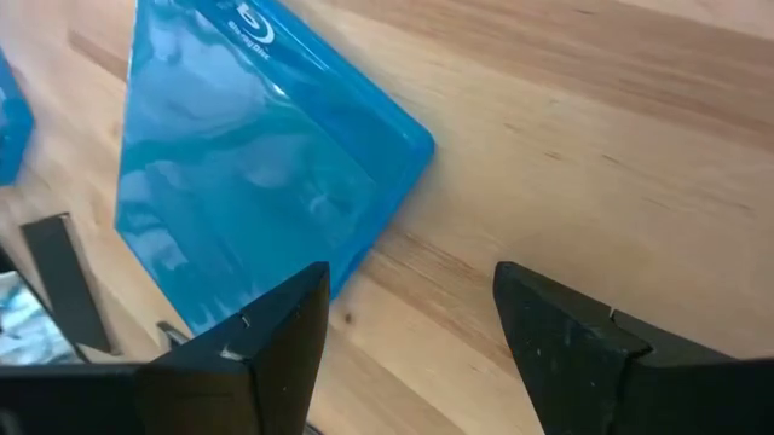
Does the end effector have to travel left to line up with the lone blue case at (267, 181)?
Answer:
Yes.
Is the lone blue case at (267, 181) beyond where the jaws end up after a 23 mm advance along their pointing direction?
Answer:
Yes.
